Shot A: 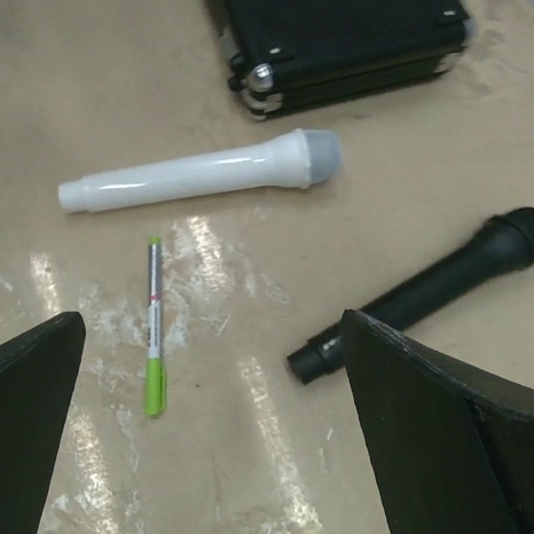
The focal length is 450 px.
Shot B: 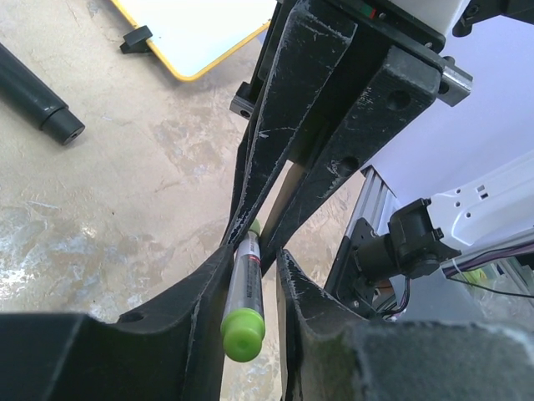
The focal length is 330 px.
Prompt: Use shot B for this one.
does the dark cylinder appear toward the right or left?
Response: left

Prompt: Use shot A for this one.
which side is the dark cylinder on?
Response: right

